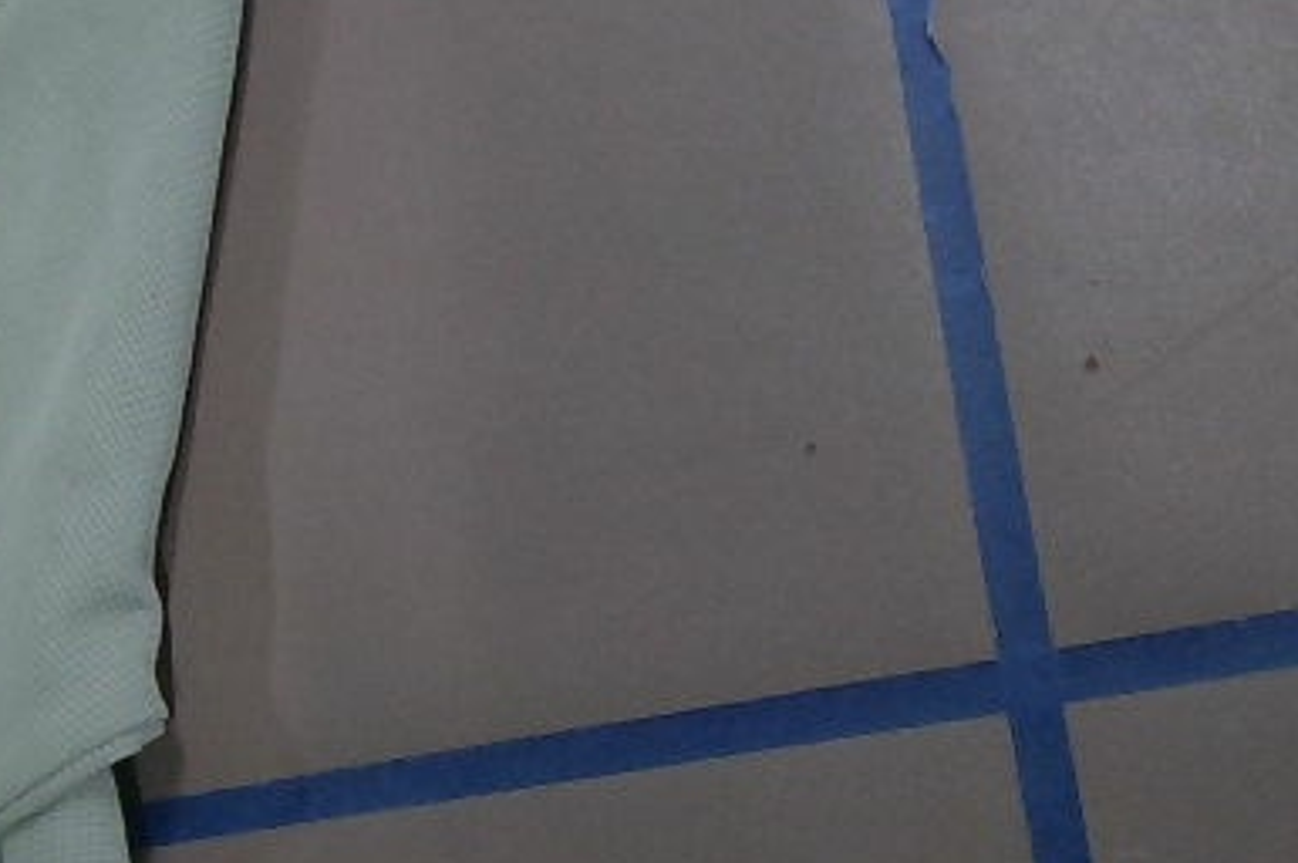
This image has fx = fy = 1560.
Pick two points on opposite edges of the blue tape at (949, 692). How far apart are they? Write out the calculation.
Real span ≈ 17.6 cm
Edges: (141, 822), (997, 687)
Span in pixels = sqrt((997 - 141)^2 + (822 - 687)^2) = 867 px
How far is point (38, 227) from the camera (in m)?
0.363
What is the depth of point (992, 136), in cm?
30.8
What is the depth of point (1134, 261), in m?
0.294
